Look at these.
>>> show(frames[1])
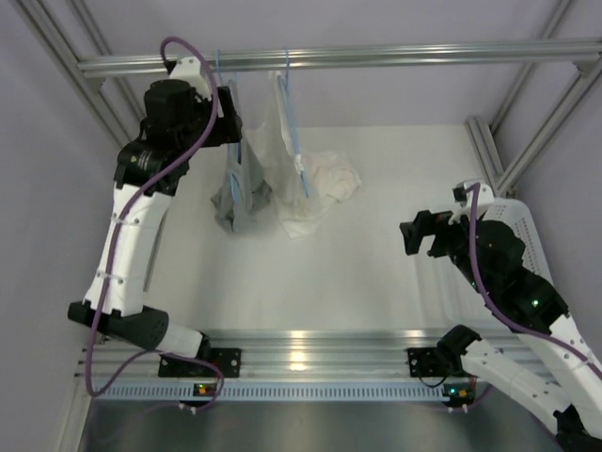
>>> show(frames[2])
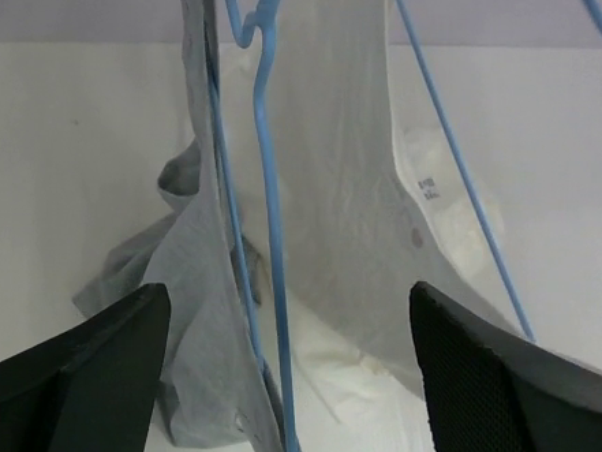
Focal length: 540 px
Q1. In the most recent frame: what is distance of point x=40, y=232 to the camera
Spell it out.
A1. Fifty-three centimetres.

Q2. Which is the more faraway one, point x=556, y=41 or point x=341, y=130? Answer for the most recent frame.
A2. Point x=556, y=41.

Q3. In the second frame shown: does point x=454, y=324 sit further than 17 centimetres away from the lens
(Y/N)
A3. N.

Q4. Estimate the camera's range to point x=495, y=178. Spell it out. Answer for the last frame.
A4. Sixty-five centimetres.

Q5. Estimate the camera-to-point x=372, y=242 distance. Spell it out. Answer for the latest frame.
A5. Forty centimetres.

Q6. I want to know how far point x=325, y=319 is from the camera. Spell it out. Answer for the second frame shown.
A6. Fifty-four centimetres.

